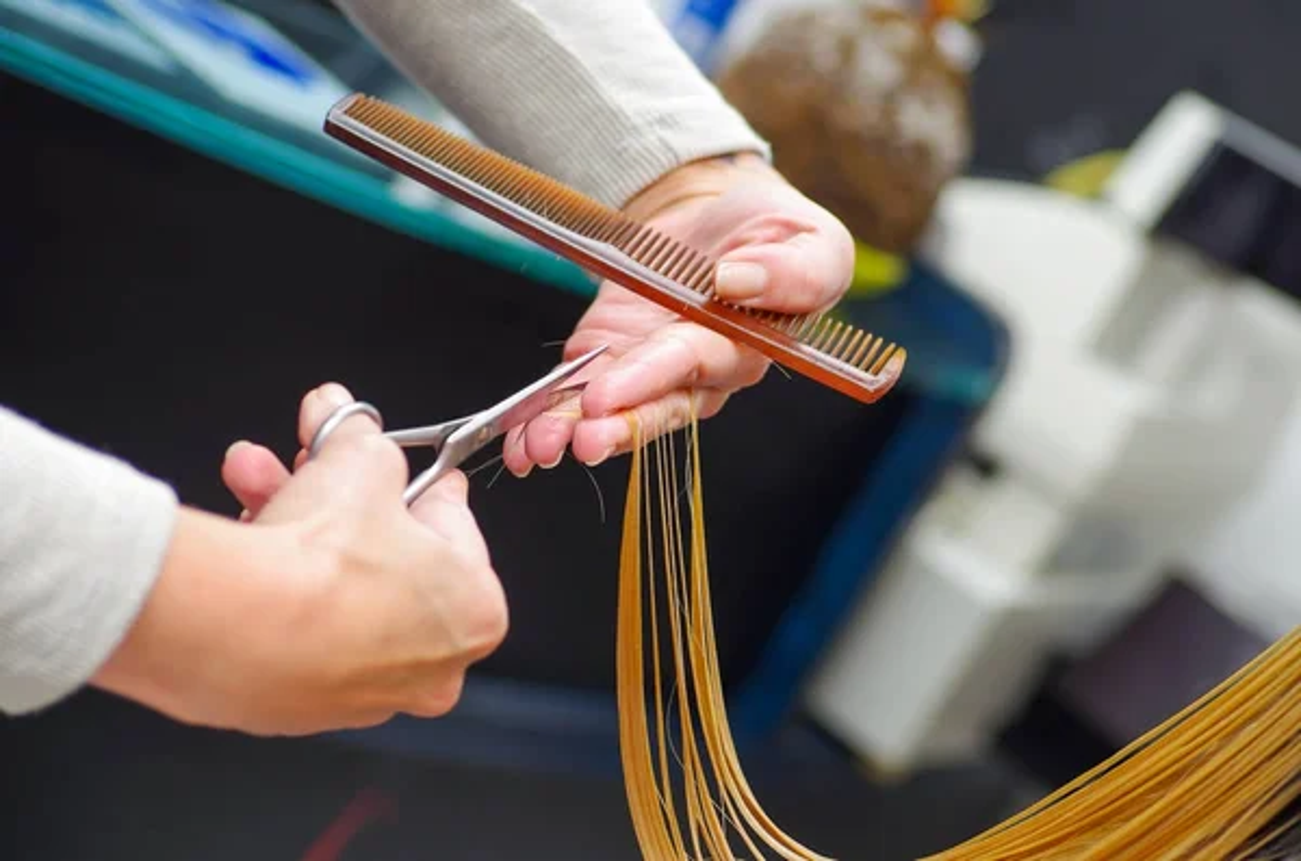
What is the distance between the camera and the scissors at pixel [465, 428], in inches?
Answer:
24.2 inches
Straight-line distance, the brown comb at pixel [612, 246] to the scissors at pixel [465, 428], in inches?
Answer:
3.2 inches
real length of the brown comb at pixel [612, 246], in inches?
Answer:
7.6 inches
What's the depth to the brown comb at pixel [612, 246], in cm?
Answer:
65.6 centimetres
